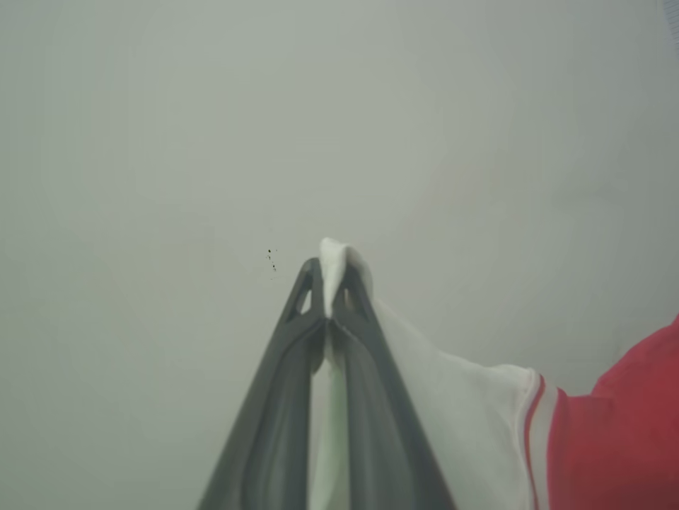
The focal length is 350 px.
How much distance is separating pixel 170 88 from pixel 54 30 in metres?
0.178

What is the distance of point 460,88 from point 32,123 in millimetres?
625

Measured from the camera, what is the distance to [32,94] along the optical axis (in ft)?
1.459

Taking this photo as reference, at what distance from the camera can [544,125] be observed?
55.6 cm

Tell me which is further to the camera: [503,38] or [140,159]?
[503,38]

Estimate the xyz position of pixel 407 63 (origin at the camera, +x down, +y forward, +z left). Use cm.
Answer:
(-30.3, 53.1, -10.7)

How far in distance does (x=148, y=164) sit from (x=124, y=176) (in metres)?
0.034

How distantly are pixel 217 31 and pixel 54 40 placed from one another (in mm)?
223

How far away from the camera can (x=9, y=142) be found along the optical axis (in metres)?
0.442

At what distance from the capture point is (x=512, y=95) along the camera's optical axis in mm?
551

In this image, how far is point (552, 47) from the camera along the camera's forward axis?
1.825ft

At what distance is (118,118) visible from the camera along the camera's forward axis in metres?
0.462

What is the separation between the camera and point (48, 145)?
0.447 m

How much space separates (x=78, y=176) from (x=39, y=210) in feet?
0.217

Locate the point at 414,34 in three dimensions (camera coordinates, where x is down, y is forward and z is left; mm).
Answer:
(-351, 532, -120)

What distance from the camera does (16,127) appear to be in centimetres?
44.2

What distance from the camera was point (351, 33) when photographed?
0.516 metres

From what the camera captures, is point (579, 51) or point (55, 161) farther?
point (579, 51)

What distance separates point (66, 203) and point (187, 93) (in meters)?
0.223

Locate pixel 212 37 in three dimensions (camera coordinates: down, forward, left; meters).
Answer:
(-0.321, 0.491, 0.187)

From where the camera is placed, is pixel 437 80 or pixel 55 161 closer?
pixel 55 161
